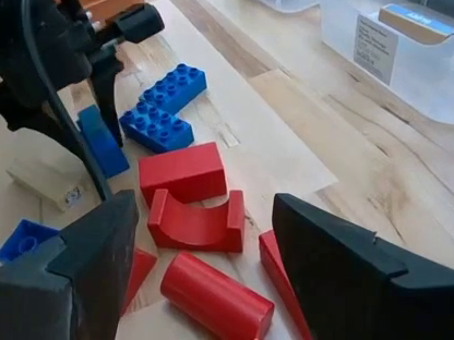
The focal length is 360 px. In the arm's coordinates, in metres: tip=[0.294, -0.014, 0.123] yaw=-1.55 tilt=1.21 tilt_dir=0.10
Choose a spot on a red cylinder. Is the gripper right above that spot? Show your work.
Red cylinder: at (215, 300)
Going straight down, the gripper lands at: (243, 335)
Gap right in the image: about -0.013 m
Gap up in the image: about 0.018 m
Image right, in the arm's axes = (cos(yaw), sin(yaw)) = (cos(-1.55), sin(-1.55)) = (0.021, -1.000)
Image up, in the arm's axes = (-sin(yaw), cos(yaw)) = (1.000, 0.021)
Move = gap right * image right + gap up * image up = -0.013 * (0.021, -1.000) + 0.018 * (1.000, 0.021) = (0.018, 0.013) m
Target = tip + move = (0.294, -0.014) + (0.018, 0.013) = (0.312, -0.001) m
Length of the move = sqrt(0.018^2 + 0.013^2) = 0.022 m
Lined up (within 0.02 m)? 0.022 >= 0.02, so no
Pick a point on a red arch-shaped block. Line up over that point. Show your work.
Red arch-shaped block: at (188, 227)
Going straight down, the gripper lands at: (243, 335)
Gap right in the image: about -0.028 m
Gap up in the image: about 0.076 m
Image right, in the arm's axes = (cos(yaw), sin(yaw)) = (cos(-1.55), sin(-1.55)) = (0.021, -1.000)
Image up, in the arm's axes = (-sin(yaw), cos(yaw)) = (1.000, 0.021)
Move = gap right * image right + gap up * image up = -0.028 * (0.021, -1.000) + 0.076 * (1.000, 0.021) = (0.075, 0.030) m
Target = tip + move = (0.294, -0.014) + (0.075, 0.030) = (0.369, 0.016) m
Length of the move = sqrt(0.075^2 + 0.030^2) = 0.081 m
Lined up already (within 0.02 m)? 0.081 >= 0.02, so no
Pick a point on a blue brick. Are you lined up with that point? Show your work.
Blue brick: at (154, 128)
Going straight down, the gripper lands at: (243, 335)
Gap right in the image: about -0.053 m
Gap up in the image: about 0.173 m
Image right, in the arm's axes = (cos(yaw), sin(yaw)) = (cos(-1.55), sin(-1.55)) = (0.021, -1.000)
Image up, in the arm's axes = (-sin(yaw), cos(yaw)) = (1.000, 0.021)
Move = gap right * image right + gap up * image up = -0.053 * (0.021, -1.000) + 0.173 * (1.000, 0.021) = (0.172, 0.057) m
Target = tip + move = (0.294, -0.014) + (0.172, 0.057) = (0.466, 0.043) m
Length of the move = sqrt(0.172^2 + 0.057^2) = 0.181 m
Lined up (within 0.02 m)? 0.181 >= 0.02, so no
